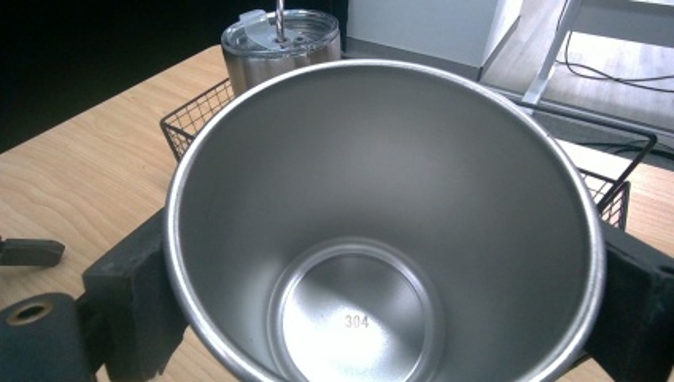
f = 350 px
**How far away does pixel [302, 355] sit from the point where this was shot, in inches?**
Approx. 3.9 inches.

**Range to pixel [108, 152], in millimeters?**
Approx. 427 millimeters.

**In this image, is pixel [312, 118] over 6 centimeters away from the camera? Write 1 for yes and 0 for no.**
1

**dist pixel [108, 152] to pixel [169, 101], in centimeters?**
Approx. 12.0 centimeters.

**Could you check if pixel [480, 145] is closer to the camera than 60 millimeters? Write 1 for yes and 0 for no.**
0

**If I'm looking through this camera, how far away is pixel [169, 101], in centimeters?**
Approx. 50.5 centimeters.

